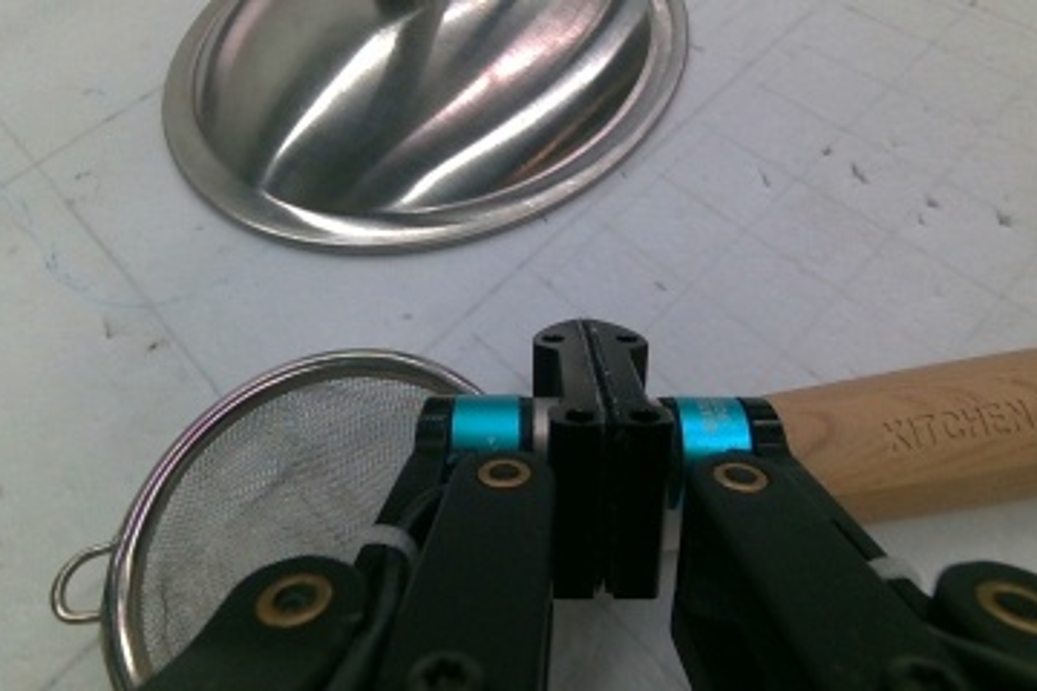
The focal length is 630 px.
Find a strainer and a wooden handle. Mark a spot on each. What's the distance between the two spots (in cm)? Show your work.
Strainer: pixel (275, 488), depth ≈ 10.6 cm
Wooden handle: pixel (952, 439), depth ≈ 9.9 cm
Gap in the image plane ≈ 11.1 cm
Depth gap = 10.6 − 9.9 = 0.7 cm
Distance = √(gap in the image plane² + depth gap²) = √(11.1² + 0.7²) = 11.1 cm
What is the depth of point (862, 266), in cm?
13.1
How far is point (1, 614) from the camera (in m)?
0.114
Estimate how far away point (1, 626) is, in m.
0.113
